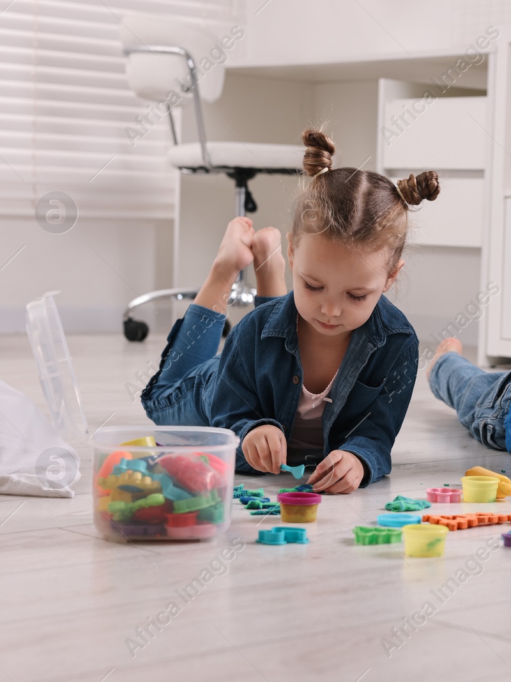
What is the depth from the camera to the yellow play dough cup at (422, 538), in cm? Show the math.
Edge pixels: (402, 531), (449, 531)
Physical size across the view ≈ 5.8 cm
Size in pixels = 449 − 402 = 47 px
Focal length ≈ 2160 px
Distance = focal length × physical size ÷ size in pixels = 2160 × 5.8 ÷ 47 = 266.6 cm
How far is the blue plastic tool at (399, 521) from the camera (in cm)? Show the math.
Edge pixels: (376, 520), (421, 520)
Physical size across the view ≈ 5.8 cm
Size in pixels = 421 − 376 = 45 px
Distance = focal length × physical size ÷ size in pixels = 2160 × 5.8 ÷ 45 = 278.4 cm
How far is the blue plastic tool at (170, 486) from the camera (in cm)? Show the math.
Edge pixels: (154, 474), (183, 500)
Physical size across the view ≈ 4.8 cm
Size in pixels = √((183 − 154)² + (500 − 474)²) = 39 px
Distance = focal length × physical size ÷ size in pixels = 2160 × 4.8 ÷ 39 = 265.8 cm
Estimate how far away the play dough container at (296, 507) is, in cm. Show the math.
Edge pixels: (277, 499), (321, 499)
Physical size across the view ≈ 5.6 cm
Size in pixels = 321 − 277 = 44 px
Distance = focal length × physical size ÷ size in pixels = 2160 × 5.6 ÷ 44 = 274.9 cm
